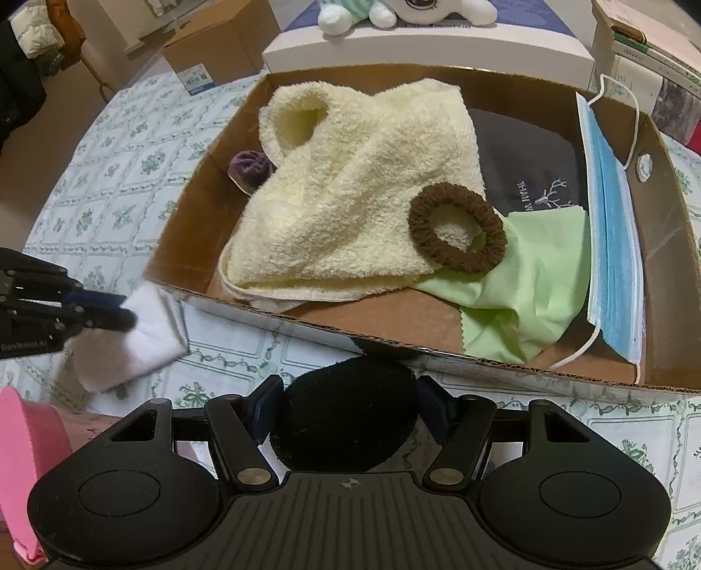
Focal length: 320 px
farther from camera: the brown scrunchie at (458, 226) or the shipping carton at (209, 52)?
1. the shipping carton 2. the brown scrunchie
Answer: 1.
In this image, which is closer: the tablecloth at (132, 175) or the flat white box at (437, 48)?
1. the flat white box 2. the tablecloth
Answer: 1.
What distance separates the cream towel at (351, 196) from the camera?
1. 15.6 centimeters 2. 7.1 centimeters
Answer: 1.
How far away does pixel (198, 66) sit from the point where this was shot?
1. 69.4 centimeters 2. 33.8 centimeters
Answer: 2.
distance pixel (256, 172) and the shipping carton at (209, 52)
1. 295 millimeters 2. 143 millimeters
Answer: 1.
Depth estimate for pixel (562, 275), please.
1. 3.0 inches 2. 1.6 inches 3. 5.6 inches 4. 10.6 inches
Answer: 3.
